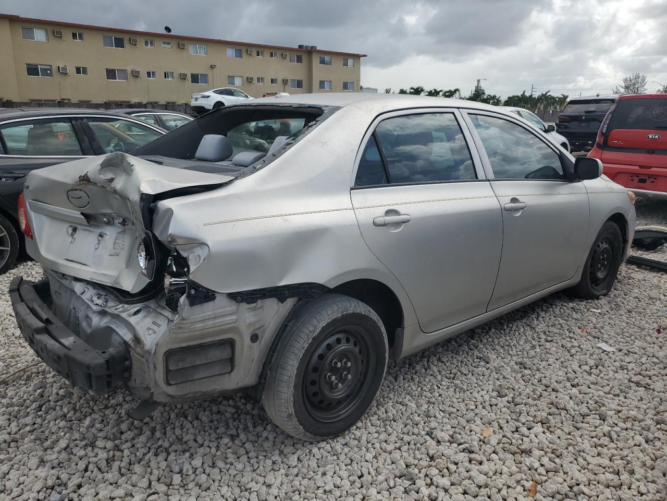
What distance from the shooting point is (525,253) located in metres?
3.45

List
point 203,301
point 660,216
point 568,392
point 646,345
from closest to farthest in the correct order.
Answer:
point 203,301
point 568,392
point 646,345
point 660,216

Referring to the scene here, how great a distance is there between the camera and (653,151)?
284 inches

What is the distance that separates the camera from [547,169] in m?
3.83

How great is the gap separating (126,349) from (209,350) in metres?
0.34

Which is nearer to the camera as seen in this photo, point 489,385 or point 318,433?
point 318,433

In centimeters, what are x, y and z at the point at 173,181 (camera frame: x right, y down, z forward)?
(-67, -29, 212)

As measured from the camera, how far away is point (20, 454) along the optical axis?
8.36 ft

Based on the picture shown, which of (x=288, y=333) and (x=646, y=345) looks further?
(x=646, y=345)

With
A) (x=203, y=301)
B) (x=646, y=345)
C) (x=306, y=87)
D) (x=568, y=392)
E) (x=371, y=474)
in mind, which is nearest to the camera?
(x=203, y=301)

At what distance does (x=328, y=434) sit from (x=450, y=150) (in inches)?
72.6

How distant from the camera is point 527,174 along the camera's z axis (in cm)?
364

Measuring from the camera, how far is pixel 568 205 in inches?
150

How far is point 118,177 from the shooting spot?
221cm

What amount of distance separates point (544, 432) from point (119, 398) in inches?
95.5

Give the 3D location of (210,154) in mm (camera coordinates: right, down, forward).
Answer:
(-787, -611, 3254)

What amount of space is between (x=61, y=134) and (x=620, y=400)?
568 centimetres

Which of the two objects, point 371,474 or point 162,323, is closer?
point 162,323

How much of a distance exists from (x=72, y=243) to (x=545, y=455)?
2631mm

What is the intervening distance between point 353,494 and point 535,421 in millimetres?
1191

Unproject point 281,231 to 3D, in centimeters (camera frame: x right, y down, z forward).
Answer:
(-23, -8, 221)

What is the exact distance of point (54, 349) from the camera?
2199 mm

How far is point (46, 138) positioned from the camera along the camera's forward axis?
17.7ft
